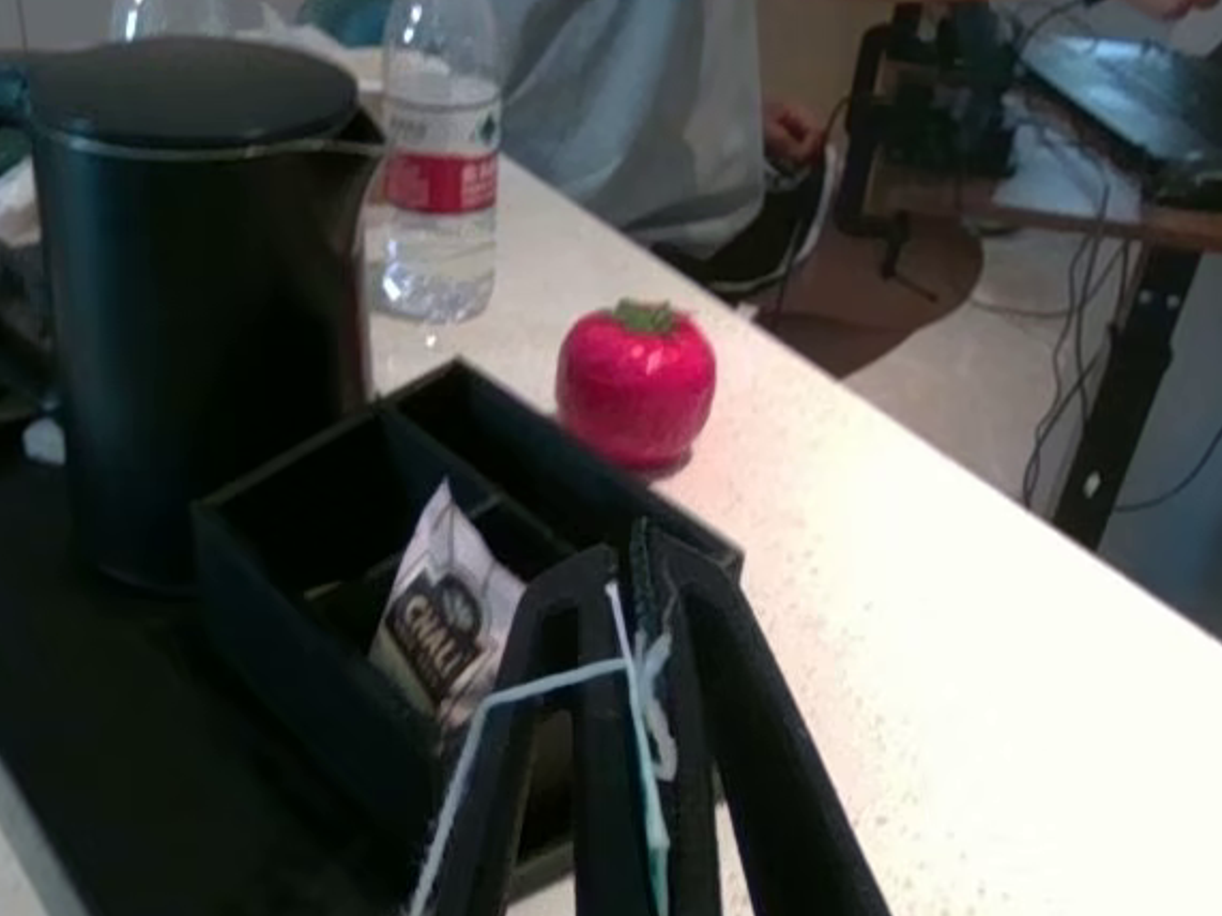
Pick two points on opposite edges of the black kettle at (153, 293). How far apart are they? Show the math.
True size ≈ 20.9 cm
Edge pixels: (153, 41), (153, 587)
Size in the image = 587 − 41 = 546 px
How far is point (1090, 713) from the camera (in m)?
0.529
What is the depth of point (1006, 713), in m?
0.529
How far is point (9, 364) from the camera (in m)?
0.585
